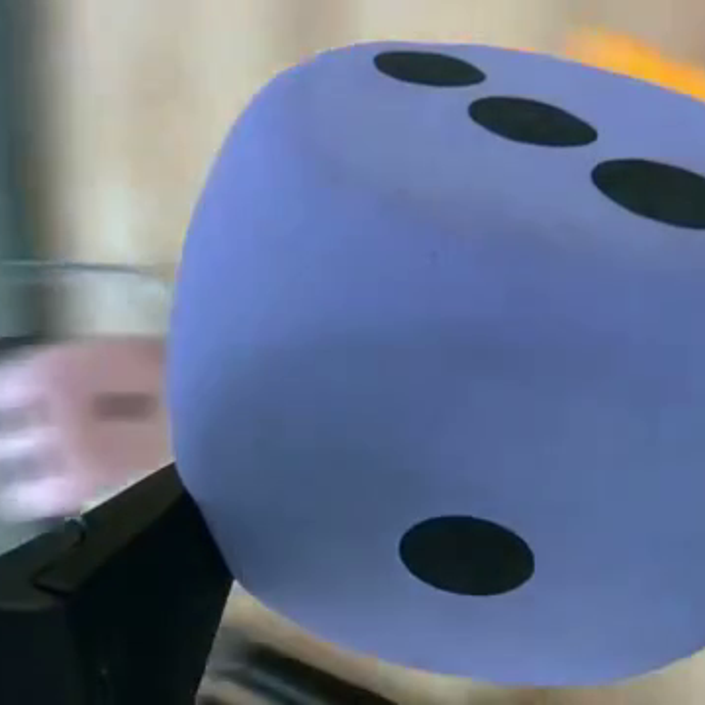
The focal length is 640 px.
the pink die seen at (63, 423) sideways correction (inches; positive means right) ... -6.9
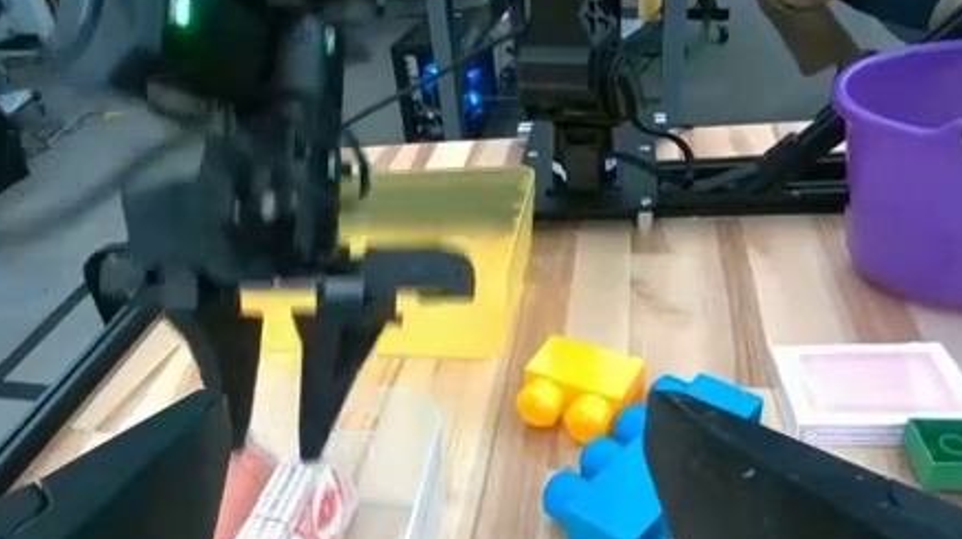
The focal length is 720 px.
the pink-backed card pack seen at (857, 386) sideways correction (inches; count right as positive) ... 10.3
